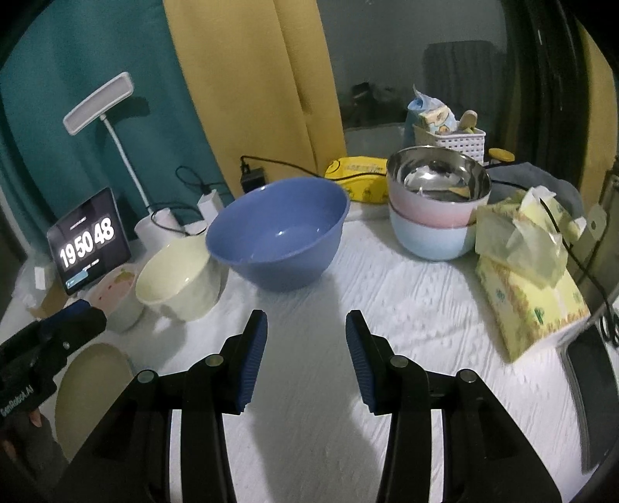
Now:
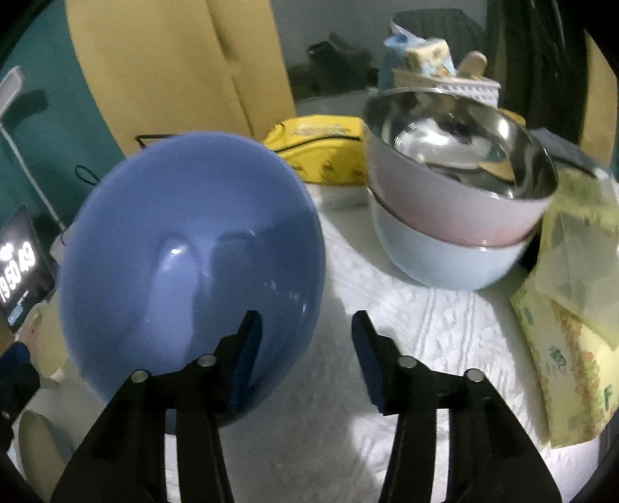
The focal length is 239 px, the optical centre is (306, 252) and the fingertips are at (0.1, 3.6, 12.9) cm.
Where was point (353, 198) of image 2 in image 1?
[381, 212]
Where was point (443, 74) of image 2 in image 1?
[444, 130]
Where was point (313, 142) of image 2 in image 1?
[359, 175]
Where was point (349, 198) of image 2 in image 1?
[379, 212]
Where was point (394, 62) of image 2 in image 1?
[414, 120]
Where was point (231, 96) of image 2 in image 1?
[304, 135]
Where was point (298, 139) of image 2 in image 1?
[350, 173]
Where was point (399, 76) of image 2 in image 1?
[417, 130]
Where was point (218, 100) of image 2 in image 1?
[294, 136]
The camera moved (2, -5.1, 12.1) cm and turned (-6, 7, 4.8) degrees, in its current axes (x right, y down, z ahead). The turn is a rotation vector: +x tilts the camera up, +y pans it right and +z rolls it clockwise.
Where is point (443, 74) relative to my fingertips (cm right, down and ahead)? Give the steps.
Match in image 1: (444, 130)
Lens distortion: too large to triangulate
Depth by eye ≈ 14.9 cm
Right of the camera ≈ 13.0 cm
Down from the camera ≈ -16.9 cm
Offset = (right, down, depth) - fingertips = (13.0, -16.9, 14.9) - (0.1, 3.6, 12.9) = (12.9, -20.5, 2.0) cm
Would the fingertips close on that exact spot? no
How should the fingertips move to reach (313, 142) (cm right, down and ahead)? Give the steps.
Match in image 1: (359, 175)
Lens distortion: too large to triangulate
Depth by eye ≈ 18.5 cm
Right of the camera ≈ 0.6 cm
Down from the camera ≈ -9.3 cm
Offset = (right, down, depth) - fingertips = (0.6, -9.3, 18.5) - (0.1, 3.6, 12.9) = (0.5, -12.9, 5.6) cm
Would the fingertips close on that exact spot? no
